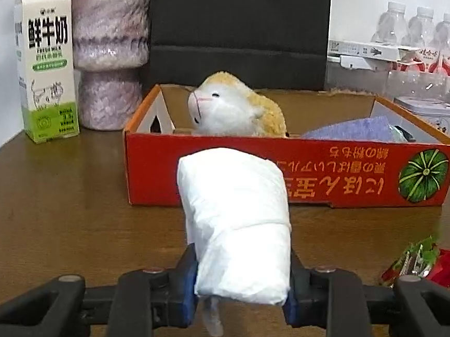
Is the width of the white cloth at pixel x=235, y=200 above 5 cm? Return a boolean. false
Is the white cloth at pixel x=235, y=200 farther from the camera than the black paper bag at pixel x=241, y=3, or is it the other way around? black paper bag
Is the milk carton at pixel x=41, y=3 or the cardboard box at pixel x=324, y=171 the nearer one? cardboard box
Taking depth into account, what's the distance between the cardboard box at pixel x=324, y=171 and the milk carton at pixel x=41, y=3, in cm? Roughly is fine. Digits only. 42
